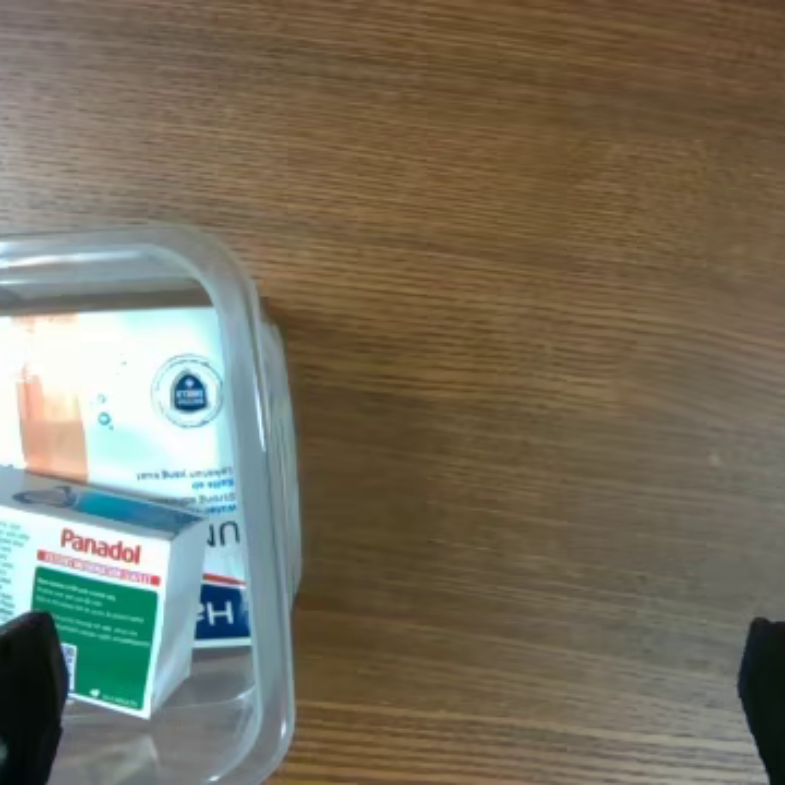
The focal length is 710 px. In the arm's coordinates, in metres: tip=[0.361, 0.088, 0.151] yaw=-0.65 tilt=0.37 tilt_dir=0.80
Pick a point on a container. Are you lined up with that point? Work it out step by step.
Container: pixel (216, 738)
Spot straight below the gripper: (402, 457)
Offset right in the picture ≈ -0.047 m
Offset up in the picture ≈ -0.059 m
Picture right, in the arm's axes = (cos(yaw), sin(yaw)) = (cos(-0.65), sin(-0.65)) = (0.796, -0.605)
Picture up, in the arm's axes = (-sin(yaw), cos(yaw)) = (0.605, 0.796)
Move = offset right * picture right + offset up * picture up = -0.047 * (0.796, -0.605) + (-0.059) * (0.605, 0.796) = (-0.073, -0.019) m
Target = tip + move = (0.361, 0.088) + (-0.073, -0.019) = (0.288, 0.069) m
Distance to move = sqrt((-0.073)^2 + (-0.019)^2) = 0.075 m
Lined up (within 0.02 m)? 0.075 >= 0.02, so no
